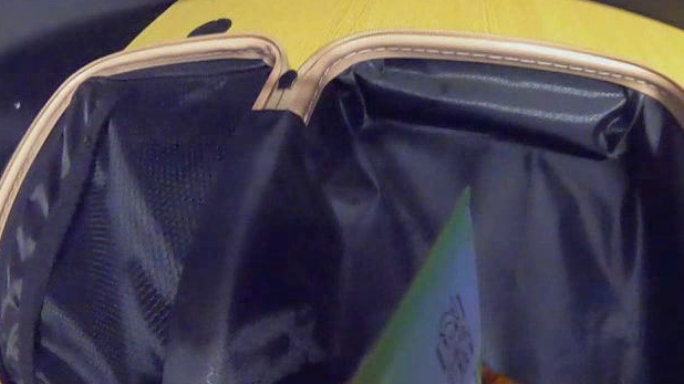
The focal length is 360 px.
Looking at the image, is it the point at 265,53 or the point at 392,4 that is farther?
the point at 392,4

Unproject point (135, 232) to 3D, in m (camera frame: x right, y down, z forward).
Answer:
(-0.117, 0.023, 0.173)

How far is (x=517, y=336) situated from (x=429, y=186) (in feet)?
0.358

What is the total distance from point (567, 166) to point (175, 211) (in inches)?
9.23

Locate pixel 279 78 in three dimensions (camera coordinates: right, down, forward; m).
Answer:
(-0.037, -0.070, 0.185)

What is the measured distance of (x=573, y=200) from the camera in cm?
18.2

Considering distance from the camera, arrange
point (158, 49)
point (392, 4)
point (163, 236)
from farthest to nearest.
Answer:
point (392, 4) > point (158, 49) > point (163, 236)

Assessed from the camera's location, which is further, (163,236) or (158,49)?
(158,49)

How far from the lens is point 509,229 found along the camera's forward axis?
0.181 metres

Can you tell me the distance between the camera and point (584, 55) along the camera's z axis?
15.8cm

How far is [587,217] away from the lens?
0.176 metres

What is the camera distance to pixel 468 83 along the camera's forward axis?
0.185m

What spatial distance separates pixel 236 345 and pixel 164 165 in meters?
0.124

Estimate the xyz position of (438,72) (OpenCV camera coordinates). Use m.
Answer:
(0.052, -0.078, 0.186)

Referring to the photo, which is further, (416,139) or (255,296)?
(416,139)

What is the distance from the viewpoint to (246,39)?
0.202 metres

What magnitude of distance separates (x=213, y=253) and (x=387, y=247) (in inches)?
3.83

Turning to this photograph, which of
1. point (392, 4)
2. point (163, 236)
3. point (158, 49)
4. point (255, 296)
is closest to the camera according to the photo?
point (255, 296)

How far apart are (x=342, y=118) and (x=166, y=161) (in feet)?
0.358

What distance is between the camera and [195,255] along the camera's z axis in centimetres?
13.4

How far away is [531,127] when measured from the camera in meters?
0.188

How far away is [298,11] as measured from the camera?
1.202 feet

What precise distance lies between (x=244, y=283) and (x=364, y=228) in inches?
3.48
